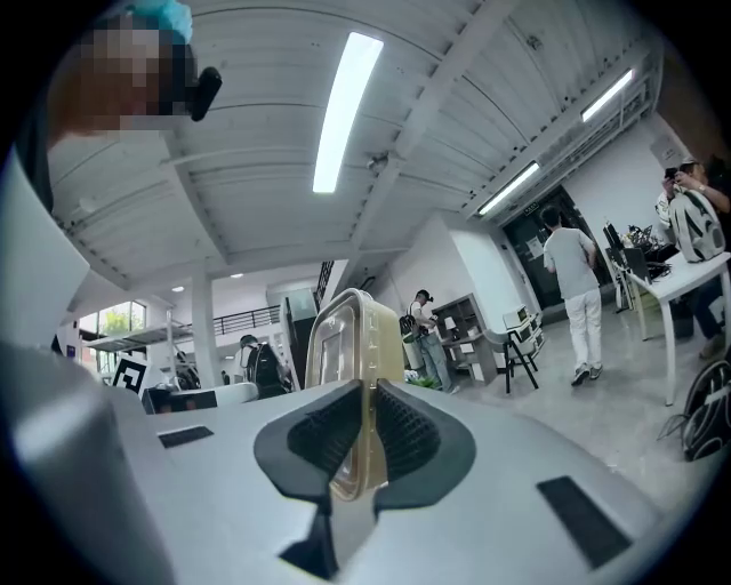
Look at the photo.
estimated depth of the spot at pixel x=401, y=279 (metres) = 4.3
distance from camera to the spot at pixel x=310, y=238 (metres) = 2.8
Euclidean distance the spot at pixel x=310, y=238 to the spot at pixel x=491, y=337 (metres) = 3.1
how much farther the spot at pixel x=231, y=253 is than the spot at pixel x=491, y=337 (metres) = 0.3
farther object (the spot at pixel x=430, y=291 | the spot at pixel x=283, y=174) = spot at pixel x=430, y=291
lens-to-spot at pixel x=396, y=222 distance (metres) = 3.1
